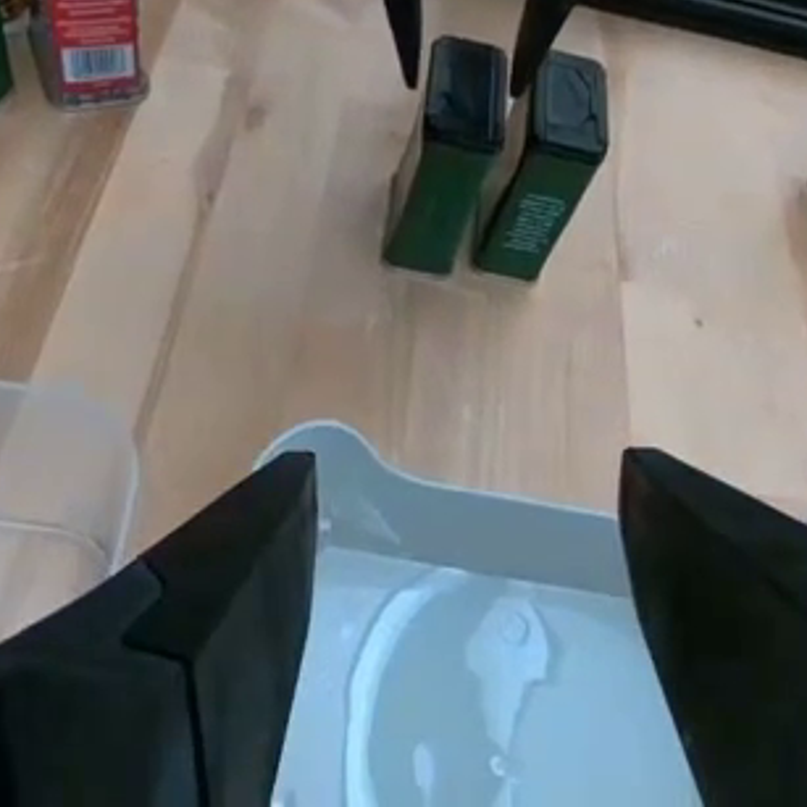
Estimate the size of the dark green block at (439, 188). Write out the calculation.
Real size ≈ 9.5 cm
Endpoints: (416, 269), (482, 44)
Apparent size = √((482 − 416)² + (269 − 44)²) = 234 px
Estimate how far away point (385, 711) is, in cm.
27.2
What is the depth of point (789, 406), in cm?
37.3
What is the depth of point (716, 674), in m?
0.079
